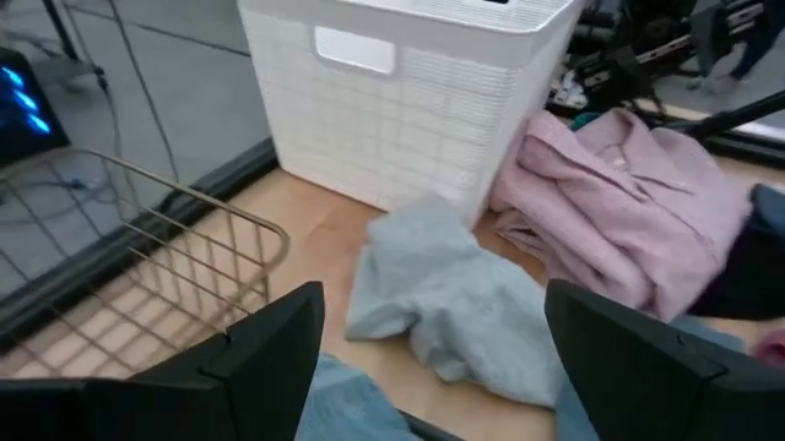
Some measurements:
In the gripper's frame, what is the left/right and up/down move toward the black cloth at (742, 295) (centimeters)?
Right: 31.6cm and down: 13.5cm.
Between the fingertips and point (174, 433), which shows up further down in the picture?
Point (174, 433).
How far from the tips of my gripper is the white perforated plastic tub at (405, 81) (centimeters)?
26.6cm.
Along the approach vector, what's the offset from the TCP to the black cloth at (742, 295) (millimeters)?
230mm.
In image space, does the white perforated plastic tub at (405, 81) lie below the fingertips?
No.
